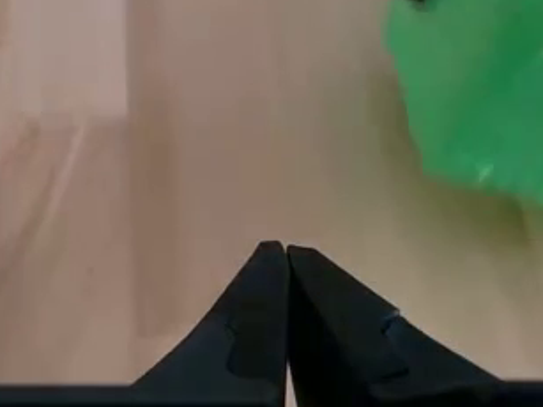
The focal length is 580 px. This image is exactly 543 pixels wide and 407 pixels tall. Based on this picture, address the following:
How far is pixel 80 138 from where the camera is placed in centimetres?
19.2

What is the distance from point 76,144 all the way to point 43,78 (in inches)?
1.19

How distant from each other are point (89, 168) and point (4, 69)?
0.052 metres

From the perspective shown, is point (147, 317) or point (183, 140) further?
point (183, 140)

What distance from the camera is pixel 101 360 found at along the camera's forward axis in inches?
6.53

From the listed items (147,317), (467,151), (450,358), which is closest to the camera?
(450,358)

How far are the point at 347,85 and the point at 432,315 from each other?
0.292ft

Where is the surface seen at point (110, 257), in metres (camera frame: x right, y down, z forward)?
(-0.050, 0.017, 0.178)

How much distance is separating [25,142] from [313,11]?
124 millimetres

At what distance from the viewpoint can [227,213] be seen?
0.626ft

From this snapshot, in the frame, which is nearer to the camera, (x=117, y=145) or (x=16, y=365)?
(x=16, y=365)

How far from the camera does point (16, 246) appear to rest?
0.174 metres

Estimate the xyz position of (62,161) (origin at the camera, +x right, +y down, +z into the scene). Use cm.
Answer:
(-7.0, -1.4, 18.8)

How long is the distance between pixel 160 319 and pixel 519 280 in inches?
4.69

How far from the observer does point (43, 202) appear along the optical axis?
0.181 metres

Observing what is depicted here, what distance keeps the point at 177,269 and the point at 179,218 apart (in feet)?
0.056

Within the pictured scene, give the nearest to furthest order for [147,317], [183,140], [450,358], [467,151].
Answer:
[450,358] → [467,151] → [147,317] → [183,140]

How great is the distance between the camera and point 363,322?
75 millimetres

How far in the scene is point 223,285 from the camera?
0.594 ft

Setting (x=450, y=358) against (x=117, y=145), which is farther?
(x=117, y=145)

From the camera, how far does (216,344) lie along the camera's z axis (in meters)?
0.067

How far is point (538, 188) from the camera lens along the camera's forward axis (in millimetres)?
157

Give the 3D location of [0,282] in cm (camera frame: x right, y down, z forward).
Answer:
(-8.1, 2.4, 16.9)
